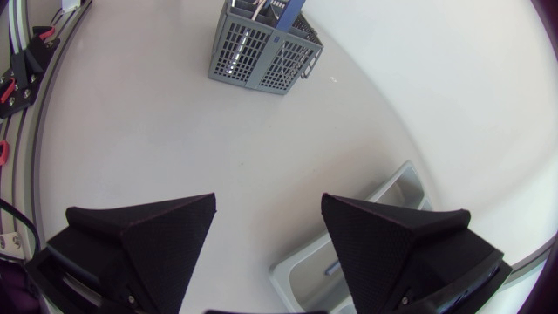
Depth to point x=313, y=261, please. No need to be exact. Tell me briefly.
21 cm.
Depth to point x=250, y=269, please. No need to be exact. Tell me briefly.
18 cm.
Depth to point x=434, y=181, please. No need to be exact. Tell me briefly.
52 cm.
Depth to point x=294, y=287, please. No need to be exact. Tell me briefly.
18 cm.
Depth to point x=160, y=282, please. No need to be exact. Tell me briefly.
5 cm.
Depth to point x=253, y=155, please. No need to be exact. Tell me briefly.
26 cm.
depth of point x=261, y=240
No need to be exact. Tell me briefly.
Around 20 cm.
